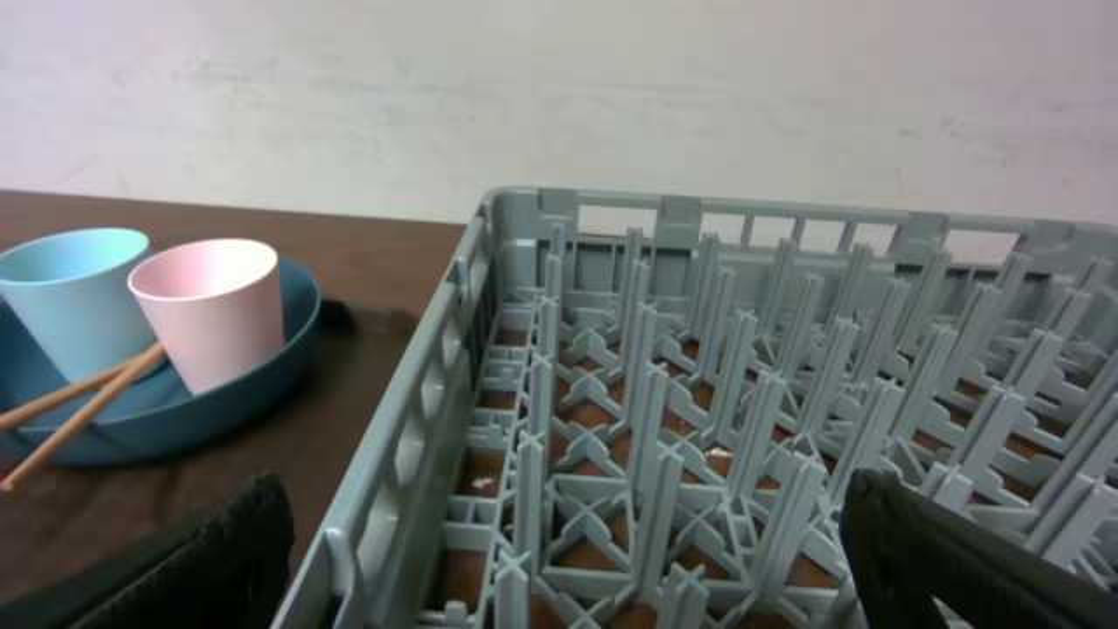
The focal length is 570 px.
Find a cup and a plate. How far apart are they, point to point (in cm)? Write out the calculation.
Cup: at (231, 313), depth: about 30.9 cm
Plate: at (158, 421), depth: about 28.4 cm
Gap across the image: about 5.9 cm
Depth gap = 30.9 - 28.4 = 2.5 cm
Straight-line distance = sqrt(gap across the image^2 + depth gap^2) = sqrt(5.9^2 + 2.5^2) = 6.4 cm
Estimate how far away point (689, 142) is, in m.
0.558
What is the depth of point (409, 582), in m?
0.223
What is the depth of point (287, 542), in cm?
9.5
